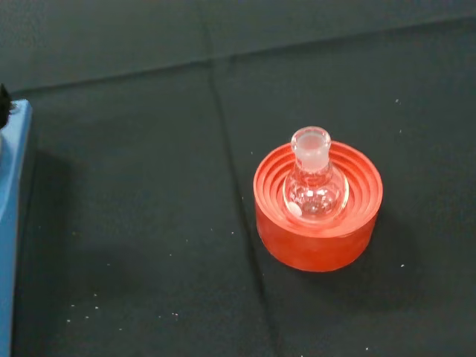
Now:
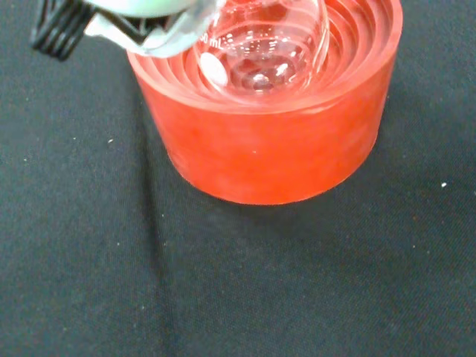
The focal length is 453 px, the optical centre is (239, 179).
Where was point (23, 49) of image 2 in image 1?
[170, 169]
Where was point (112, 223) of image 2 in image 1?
[238, 277]
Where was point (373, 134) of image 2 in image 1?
[368, 238]
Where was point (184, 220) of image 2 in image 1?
[274, 277]
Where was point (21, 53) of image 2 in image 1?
[170, 172]
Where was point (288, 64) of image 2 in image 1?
[328, 203]
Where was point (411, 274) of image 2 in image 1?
[384, 309]
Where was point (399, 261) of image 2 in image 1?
[378, 302]
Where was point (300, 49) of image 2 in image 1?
[334, 200]
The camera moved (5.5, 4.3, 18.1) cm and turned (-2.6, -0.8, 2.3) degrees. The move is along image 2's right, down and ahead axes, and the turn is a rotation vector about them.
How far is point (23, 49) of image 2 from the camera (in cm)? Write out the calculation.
In image 1: (170, 169)
Lens distortion: small
Without the rotation = (170, 169) rotated by (2.6, 0.8, -2.3) degrees = (176, 151)
Parallax in x = 176 - 23 = 153 px
Pixels from centre = 176 - 239 = -63 px
Depth = (focal length × move right - pixels from centre × move ahead) / parallax = (453 × 5.5 - (-63) × 18.1) / 153 = (2491.5 - (-1140.3)) / 153 = 3631.8 / 153 = 23.7 cm
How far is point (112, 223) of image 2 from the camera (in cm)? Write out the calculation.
In image 1: (238, 277)
Lens distortion: small
Without the rotation = (238, 277) rotated by (2.6, 0.8, -2.3) degrees = (248, 256)
Parallax in x = 248 - 112 = 136 px
Pixels from centre = 248 - 239 = 9 px
Depth = (focal length × move right - pixels from centre × move ahead) / parallax = (453 × 5.5 - 9 × 18.1) / 136 = (2491.5 - 162.9) / 136 = 2328.6 / 136 = 17.1 cm
